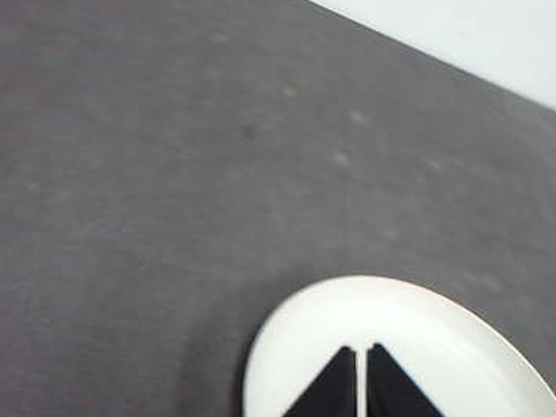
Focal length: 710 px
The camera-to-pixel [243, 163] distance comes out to 50.0cm.
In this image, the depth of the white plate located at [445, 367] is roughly 42.2cm.
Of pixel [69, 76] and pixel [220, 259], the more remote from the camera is pixel [69, 76].
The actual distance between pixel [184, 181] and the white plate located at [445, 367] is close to 20.0cm.
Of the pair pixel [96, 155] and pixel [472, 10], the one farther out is pixel [472, 10].
